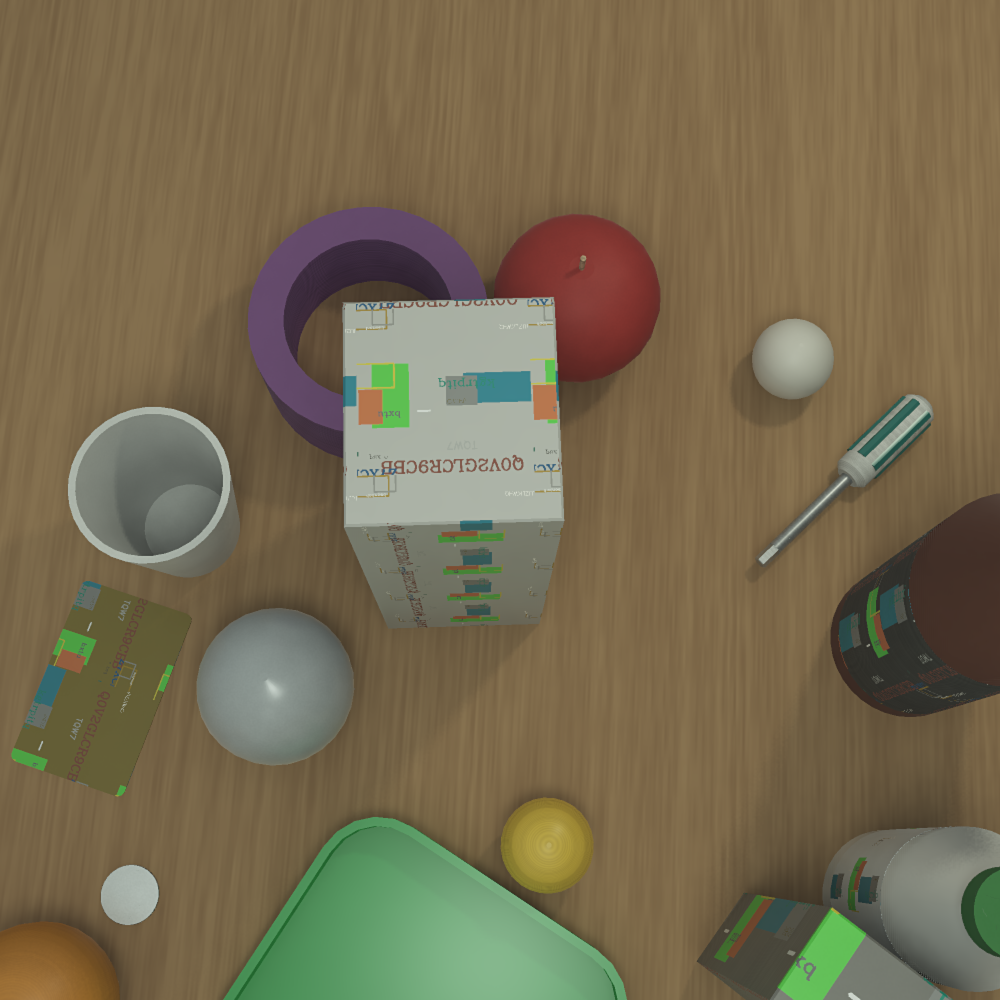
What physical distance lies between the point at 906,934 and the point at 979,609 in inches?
4.79

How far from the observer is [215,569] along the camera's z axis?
64.5 centimetres

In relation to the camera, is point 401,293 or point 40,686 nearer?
point 40,686

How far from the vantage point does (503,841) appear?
591 millimetres

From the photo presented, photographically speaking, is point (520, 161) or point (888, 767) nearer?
point (888, 767)

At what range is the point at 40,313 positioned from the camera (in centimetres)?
67.4

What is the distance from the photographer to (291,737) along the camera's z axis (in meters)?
0.57

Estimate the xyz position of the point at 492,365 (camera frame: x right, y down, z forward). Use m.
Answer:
(-0.002, -0.043, 0.450)

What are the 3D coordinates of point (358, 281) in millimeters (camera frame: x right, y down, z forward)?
(-69, -106, 678)

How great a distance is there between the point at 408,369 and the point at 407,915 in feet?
0.89

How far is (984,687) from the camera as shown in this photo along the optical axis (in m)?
0.52

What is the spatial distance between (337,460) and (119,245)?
154mm

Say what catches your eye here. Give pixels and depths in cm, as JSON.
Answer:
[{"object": "box", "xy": [453, 457], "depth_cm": 44.2}, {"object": "cup", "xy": [156, 492], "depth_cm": 64.4}]

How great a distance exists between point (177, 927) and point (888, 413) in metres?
0.40

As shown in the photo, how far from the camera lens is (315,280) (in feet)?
2.14

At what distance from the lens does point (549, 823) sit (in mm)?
582

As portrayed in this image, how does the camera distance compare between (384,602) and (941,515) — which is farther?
(941,515)

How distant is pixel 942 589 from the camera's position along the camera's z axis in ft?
1.62
